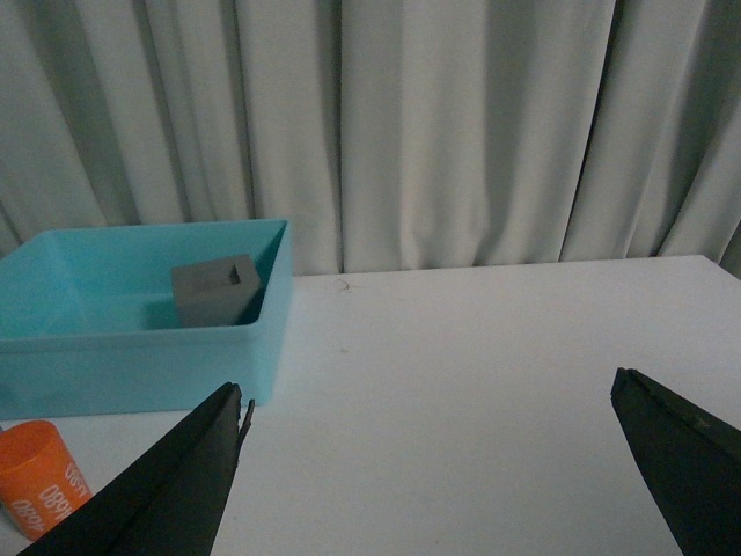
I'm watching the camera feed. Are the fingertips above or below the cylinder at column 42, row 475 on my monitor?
above
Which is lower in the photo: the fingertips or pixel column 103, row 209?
the fingertips
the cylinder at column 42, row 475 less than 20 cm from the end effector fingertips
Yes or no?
no
